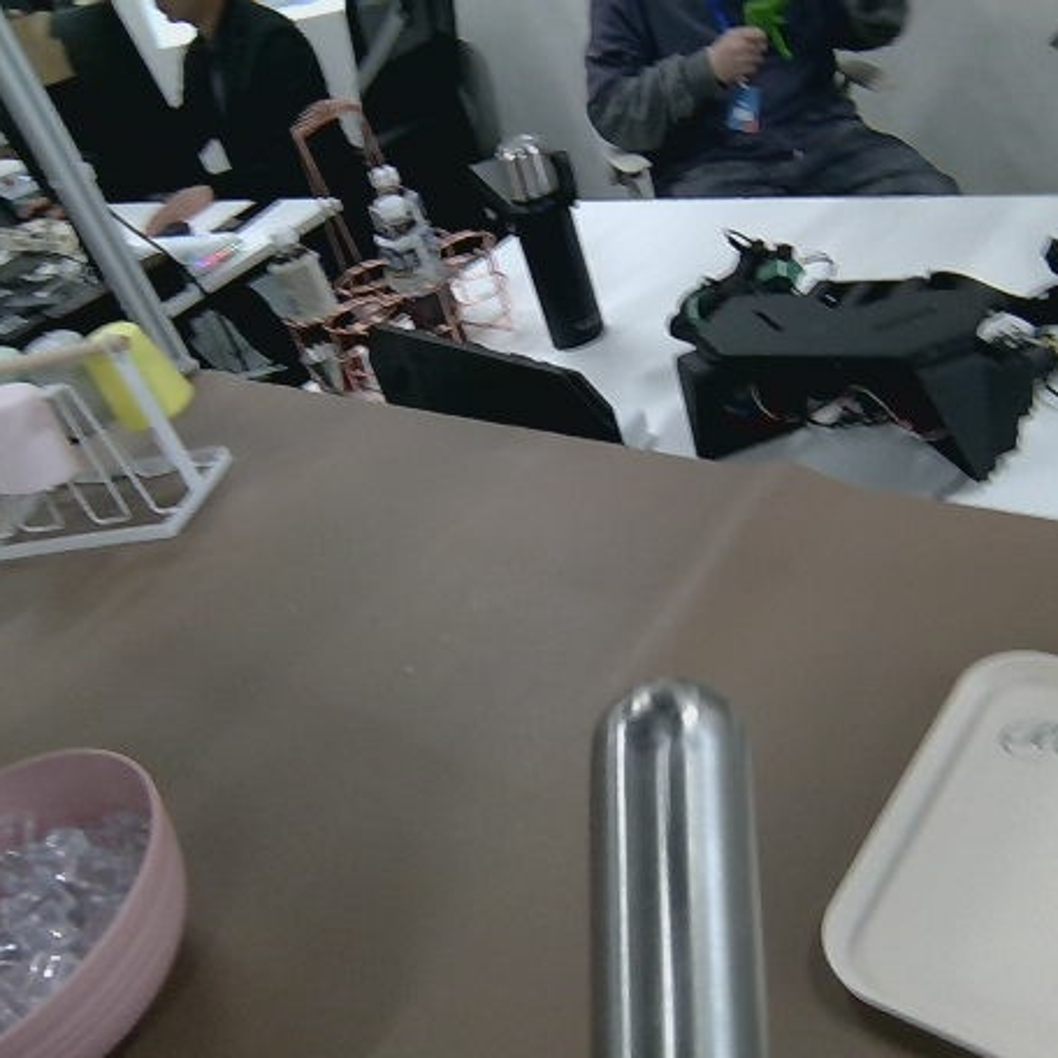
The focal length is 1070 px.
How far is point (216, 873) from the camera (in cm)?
68.4
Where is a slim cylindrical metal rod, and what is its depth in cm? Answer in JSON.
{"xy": [680, 968], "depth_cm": 12.2}
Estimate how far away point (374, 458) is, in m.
1.159
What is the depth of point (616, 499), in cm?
94.8
